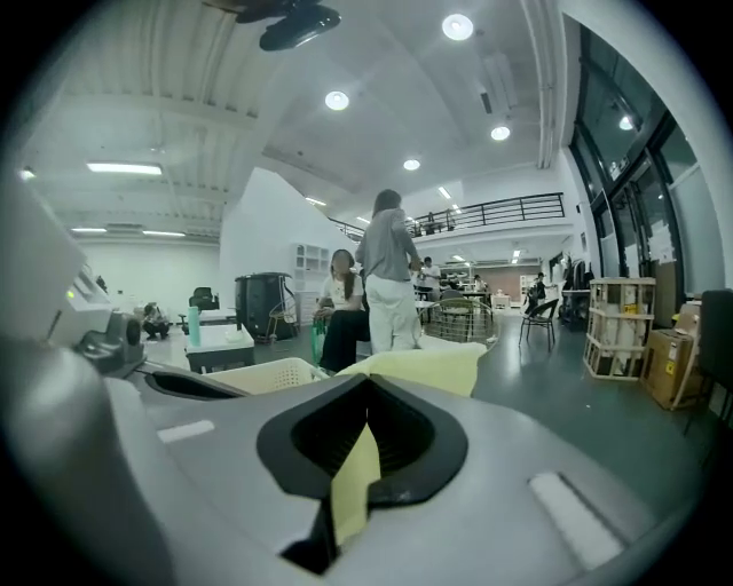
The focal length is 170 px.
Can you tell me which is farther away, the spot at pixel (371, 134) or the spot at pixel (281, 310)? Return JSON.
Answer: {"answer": "spot at pixel (371, 134)"}
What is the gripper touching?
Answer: Pale yellow cloth-like material
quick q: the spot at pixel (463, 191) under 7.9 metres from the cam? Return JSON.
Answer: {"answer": true}
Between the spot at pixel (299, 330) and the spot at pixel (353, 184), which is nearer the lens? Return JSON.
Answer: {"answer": "spot at pixel (299, 330)"}
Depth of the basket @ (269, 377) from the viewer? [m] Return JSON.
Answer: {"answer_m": 0.4}
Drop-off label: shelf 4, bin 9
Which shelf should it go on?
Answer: Shelf 4
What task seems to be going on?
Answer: Handling a pale yellow cloth
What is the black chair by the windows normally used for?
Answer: It is used for sitting on.
